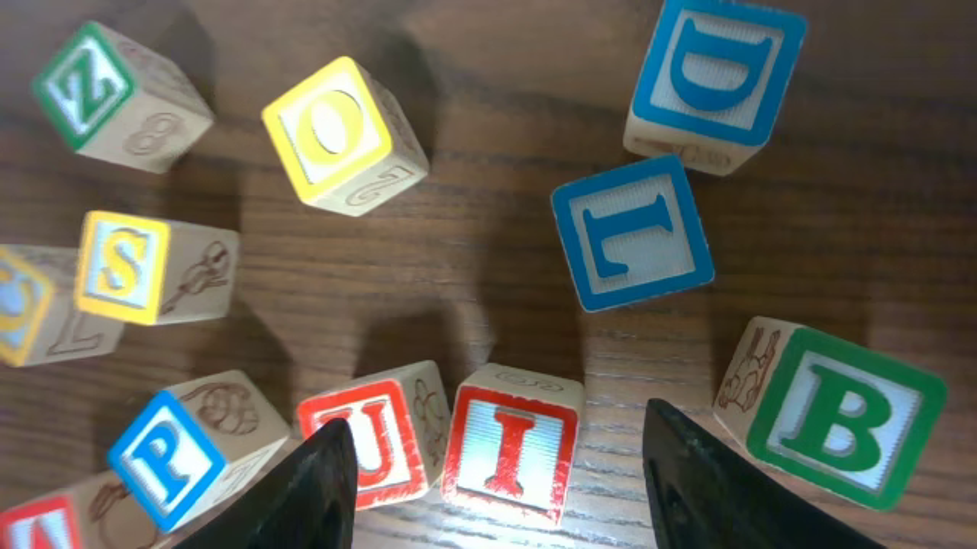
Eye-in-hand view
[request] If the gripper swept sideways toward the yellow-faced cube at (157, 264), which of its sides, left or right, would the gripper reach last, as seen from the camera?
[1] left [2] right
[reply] [1] left
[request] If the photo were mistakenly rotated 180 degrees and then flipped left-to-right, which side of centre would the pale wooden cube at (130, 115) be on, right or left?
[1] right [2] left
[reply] [2] left
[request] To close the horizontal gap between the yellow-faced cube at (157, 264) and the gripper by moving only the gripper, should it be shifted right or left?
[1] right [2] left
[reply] [2] left
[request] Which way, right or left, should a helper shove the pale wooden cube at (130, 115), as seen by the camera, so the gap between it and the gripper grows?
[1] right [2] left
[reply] [2] left
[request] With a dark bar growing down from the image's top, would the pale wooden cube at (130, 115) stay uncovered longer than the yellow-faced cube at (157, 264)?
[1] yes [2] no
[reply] [2] no
